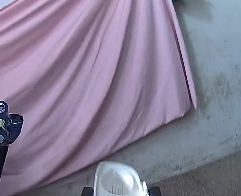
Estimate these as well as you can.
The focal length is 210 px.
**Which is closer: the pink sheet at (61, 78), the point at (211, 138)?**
pink sheet at (61, 78)

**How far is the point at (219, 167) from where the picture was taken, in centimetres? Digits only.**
119.2

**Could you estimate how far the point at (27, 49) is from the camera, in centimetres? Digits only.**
98.4

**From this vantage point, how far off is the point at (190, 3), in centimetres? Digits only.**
117.8

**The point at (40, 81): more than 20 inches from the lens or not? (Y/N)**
Y

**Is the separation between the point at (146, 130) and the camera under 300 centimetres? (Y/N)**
Y

